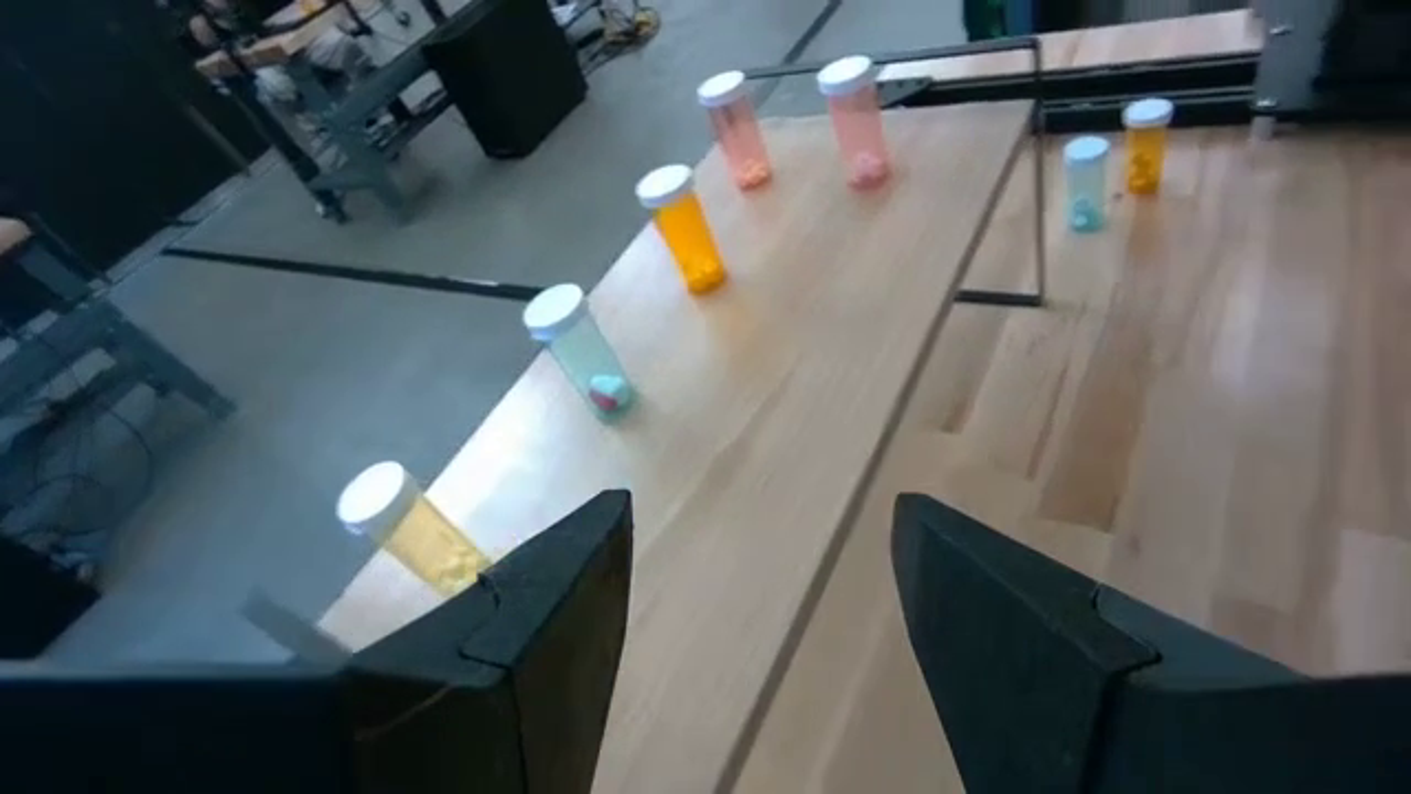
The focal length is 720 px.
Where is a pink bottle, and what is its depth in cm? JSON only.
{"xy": [845, 78], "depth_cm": 35.1}
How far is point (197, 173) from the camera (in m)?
3.947
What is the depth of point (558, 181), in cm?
300.7
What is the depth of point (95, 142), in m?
3.586
